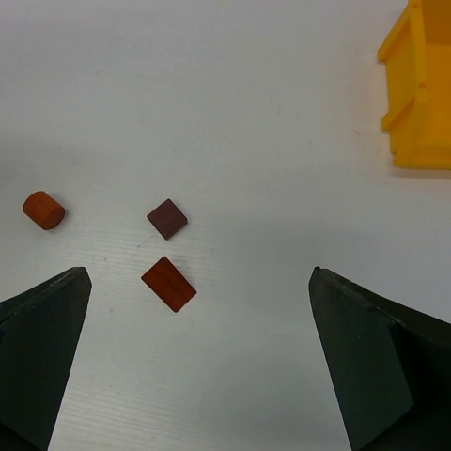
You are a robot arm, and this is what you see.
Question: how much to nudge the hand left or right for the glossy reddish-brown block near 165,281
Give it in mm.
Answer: The left/right displacement of the glossy reddish-brown block near 165,281 relative to the tool tip is 29 mm to the left.

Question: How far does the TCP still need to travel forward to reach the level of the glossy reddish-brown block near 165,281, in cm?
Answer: Along where the gripper points, the separation between its tips and the glossy reddish-brown block near 165,281 is 10.1 cm.

